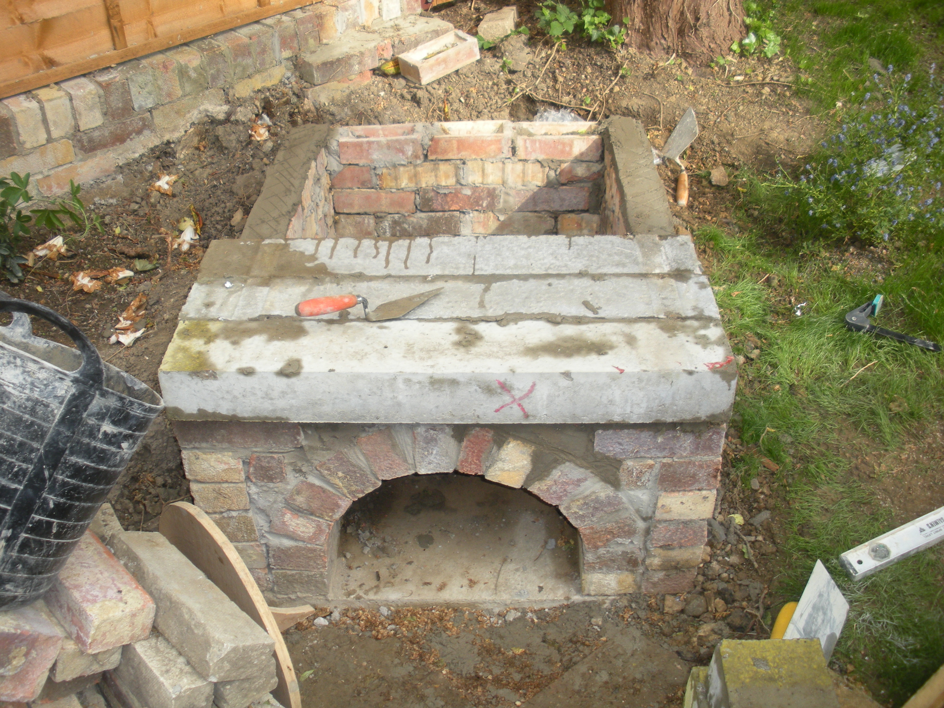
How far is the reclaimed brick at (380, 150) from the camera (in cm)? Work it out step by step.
Opposite edges: (339, 153), (422, 149)
Real span ~ 21.5 cm
Apparent span = sqrt((422 - 339)**2 + (153 - 149)**2) = 83 px
Focal length ~ 980 px
Distance = focal length * real span / apparent span = 980 * 21.5 / 83 = 253.9 cm
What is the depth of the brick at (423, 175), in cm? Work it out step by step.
Opposite edges: (378, 177), (457, 172)
Real span ~ 21.5 cm
Apparent span = sqrt((457 - 378)**2 + (177 - 172)**2) = 79 px
Distance = focal length * real span / apparent span = 980 * 21.5 / 79 = 266.7 cm
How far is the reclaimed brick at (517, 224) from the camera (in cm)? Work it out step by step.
Opposite edges: (471, 223), (554, 223)
Real span ~ 23.3 cm
Apparent span = 554 - 471 = 83 px
Distance = focal length * real span / apparent span = 980 * 23.3 / 83 = 275.1 cm
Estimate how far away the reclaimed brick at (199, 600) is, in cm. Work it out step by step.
Opposite edges: (112, 535), (263, 677)
Real span ~ 30.5 cm
Apparent span = sqrt((263 - 112)**2 + (677 - 535)**2) = 207 px
Distance = focal length * real span / apparent span = 980 * 30.5 / 207 = 144.4 cm
